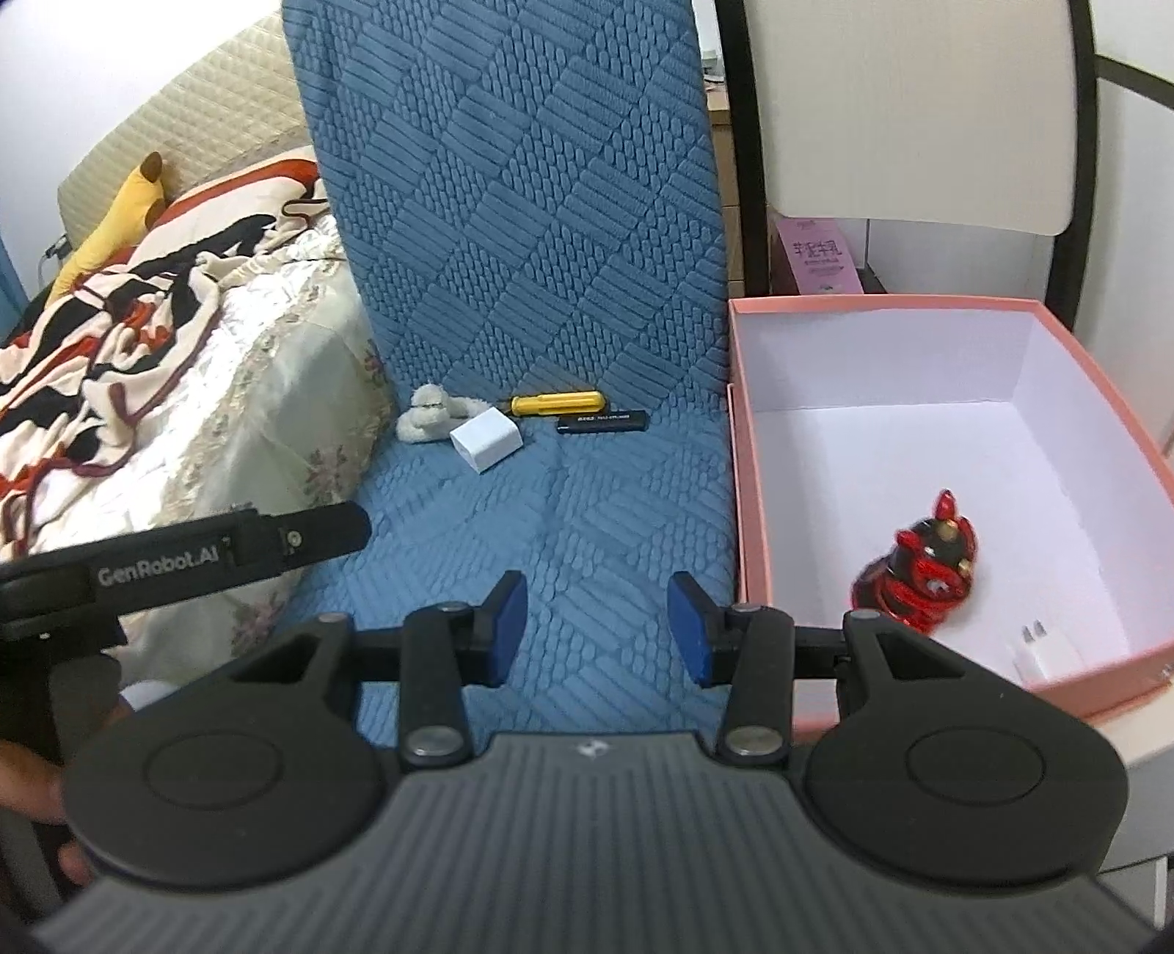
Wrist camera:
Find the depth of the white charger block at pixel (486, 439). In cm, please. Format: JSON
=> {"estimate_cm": 48.2}
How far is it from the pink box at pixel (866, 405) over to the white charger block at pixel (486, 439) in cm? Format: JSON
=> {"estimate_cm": 34.7}
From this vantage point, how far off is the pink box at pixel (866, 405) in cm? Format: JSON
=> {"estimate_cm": 45.2}
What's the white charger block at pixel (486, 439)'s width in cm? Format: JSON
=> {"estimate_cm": 5.6}
